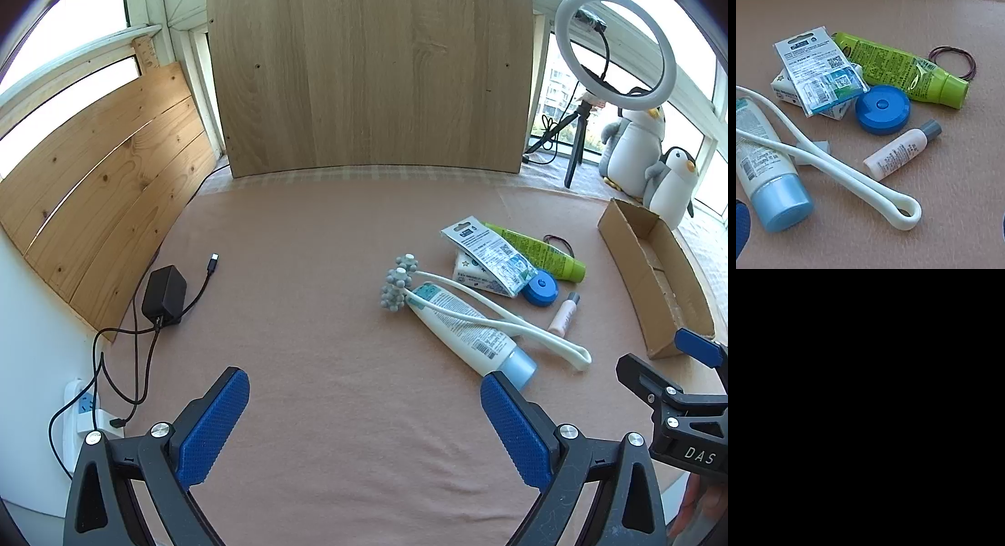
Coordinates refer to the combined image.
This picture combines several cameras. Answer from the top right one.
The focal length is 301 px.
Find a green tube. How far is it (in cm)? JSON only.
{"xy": [904, 70], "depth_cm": 28.9}
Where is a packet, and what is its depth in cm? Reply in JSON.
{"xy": [821, 75], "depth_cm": 26.6}
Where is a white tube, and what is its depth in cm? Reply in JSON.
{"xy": [758, 148], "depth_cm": 23.2}
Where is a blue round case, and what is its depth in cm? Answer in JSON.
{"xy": [883, 110], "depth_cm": 26.5}
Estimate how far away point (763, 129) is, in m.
0.248
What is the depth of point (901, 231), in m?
0.214
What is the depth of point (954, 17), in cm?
36.4
